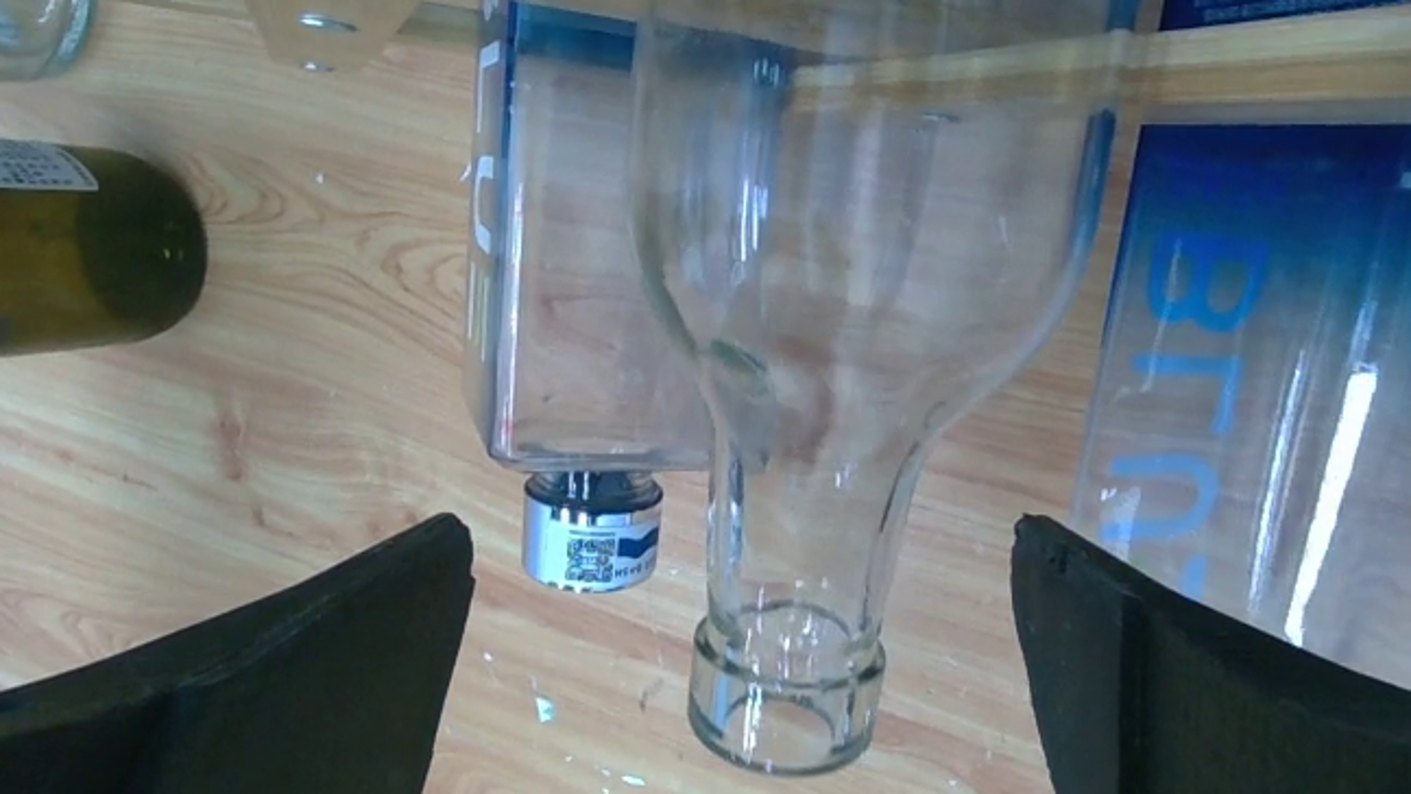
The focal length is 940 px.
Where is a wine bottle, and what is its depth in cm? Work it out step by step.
Pixel: (31, 238)
Edges: (33, 142), (33, 352)
Span in the image = 352 - 142 = 210 px
True span: about 7.0 cm
Depth = focal length * true span / span in the image = 940 * 7.0 / 210 = 31.3 cm
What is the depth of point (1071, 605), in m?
0.118
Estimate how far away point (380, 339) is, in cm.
33.9
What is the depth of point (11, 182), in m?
0.298
